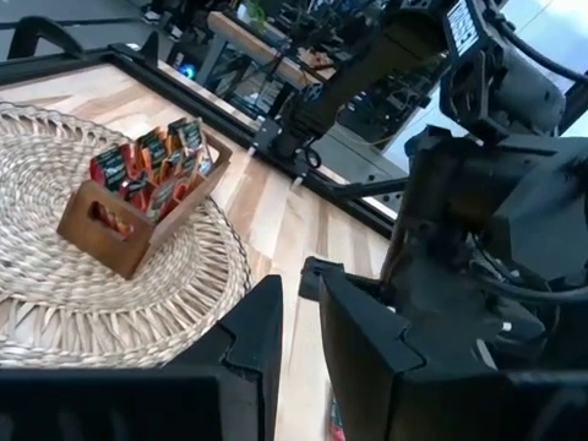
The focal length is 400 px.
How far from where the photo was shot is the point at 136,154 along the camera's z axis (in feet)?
1.23

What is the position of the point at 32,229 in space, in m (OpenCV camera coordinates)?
(-0.228, 0.008, 0.328)

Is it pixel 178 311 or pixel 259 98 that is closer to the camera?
pixel 178 311

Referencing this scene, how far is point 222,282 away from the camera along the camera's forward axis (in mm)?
424

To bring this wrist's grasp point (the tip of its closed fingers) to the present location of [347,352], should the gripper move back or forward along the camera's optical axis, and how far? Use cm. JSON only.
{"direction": "back", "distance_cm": 2.9}

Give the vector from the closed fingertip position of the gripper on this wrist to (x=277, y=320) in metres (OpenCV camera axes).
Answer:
(-0.006, 0.000, -0.029)

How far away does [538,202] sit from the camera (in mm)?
218

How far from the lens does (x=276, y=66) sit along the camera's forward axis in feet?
6.74

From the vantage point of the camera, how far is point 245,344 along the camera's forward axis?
66 mm

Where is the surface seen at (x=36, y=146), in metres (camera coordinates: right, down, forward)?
(-0.280, -0.081, 0.411)

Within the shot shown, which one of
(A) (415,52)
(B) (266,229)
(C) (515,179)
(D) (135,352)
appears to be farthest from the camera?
(B) (266,229)

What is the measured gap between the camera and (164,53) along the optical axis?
308.4cm

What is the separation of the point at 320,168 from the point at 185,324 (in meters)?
0.60

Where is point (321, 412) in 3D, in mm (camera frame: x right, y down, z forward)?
(25, 180, 372)

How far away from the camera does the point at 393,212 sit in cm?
92.9

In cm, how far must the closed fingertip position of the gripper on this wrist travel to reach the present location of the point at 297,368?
31.6

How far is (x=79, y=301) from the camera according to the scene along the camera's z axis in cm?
30.4

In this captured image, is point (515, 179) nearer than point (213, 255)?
Yes

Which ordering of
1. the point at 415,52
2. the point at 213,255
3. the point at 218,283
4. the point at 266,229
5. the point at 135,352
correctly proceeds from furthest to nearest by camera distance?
the point at 266,229
the point at 415,52
the point at 213,255
the point at 218,283
the point at 135,352

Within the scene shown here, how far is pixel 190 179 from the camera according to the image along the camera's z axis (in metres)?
0.44

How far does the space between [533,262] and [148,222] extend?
27.7 cm

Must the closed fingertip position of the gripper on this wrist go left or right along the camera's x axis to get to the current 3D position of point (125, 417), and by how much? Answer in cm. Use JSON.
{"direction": "left", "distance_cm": 1.8}

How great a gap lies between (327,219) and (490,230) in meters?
0.51

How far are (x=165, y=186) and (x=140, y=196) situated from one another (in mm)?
31

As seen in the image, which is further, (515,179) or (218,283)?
(218,283)

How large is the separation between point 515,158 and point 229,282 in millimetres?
294

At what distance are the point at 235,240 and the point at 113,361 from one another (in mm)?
238
